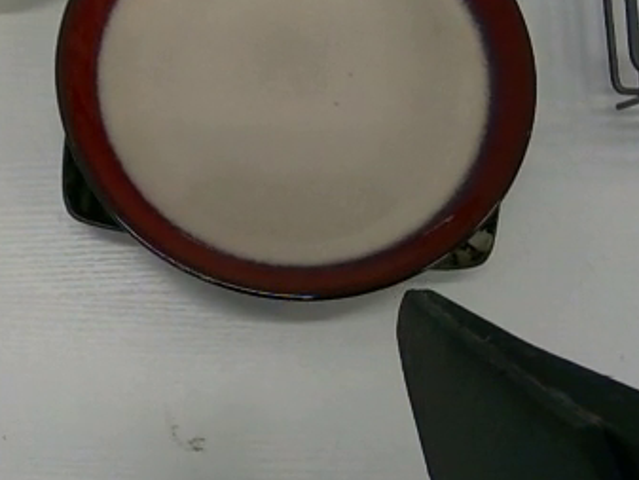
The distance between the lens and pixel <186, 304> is 333 mm.
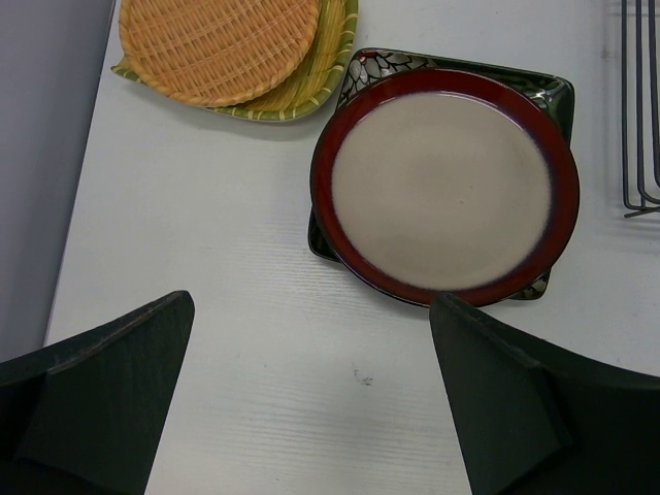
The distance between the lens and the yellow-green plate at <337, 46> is 349 mm.
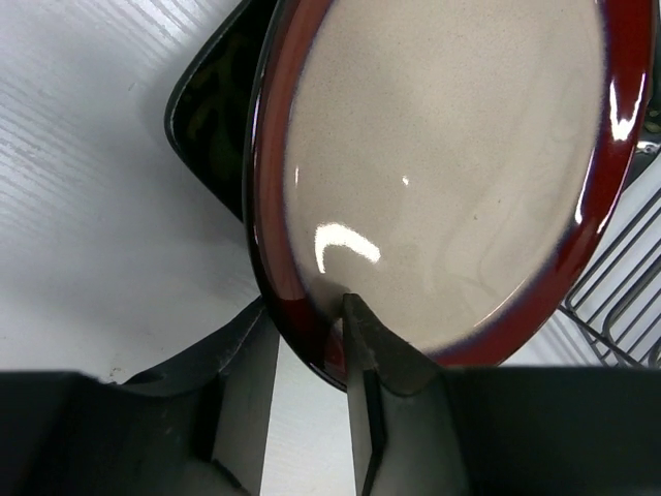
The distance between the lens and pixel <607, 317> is 328 mm.
